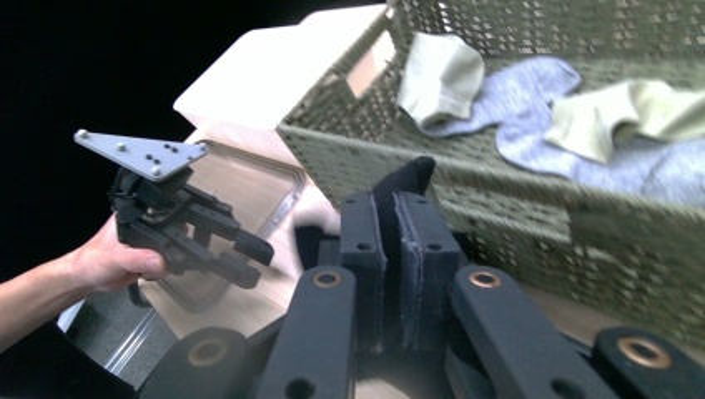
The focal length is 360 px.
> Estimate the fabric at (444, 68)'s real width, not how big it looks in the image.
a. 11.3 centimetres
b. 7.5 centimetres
b. 7.5 centimetres
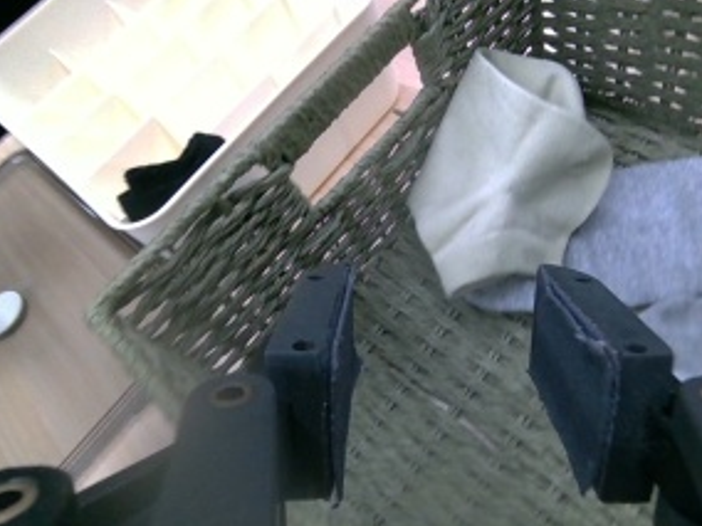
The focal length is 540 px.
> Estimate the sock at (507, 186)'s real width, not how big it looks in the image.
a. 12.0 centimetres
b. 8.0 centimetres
b. 8.0 centimetres
